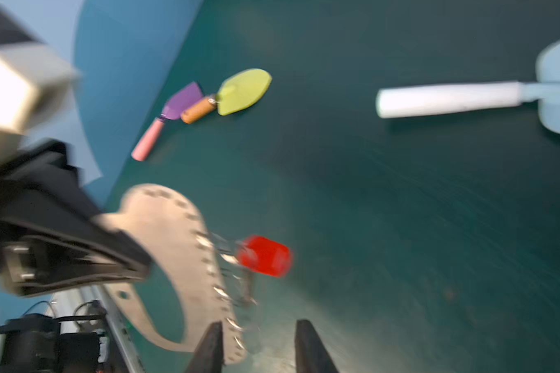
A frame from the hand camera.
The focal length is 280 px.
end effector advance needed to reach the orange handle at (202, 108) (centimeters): 43
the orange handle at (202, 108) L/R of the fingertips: left
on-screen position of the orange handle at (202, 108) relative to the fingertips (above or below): above
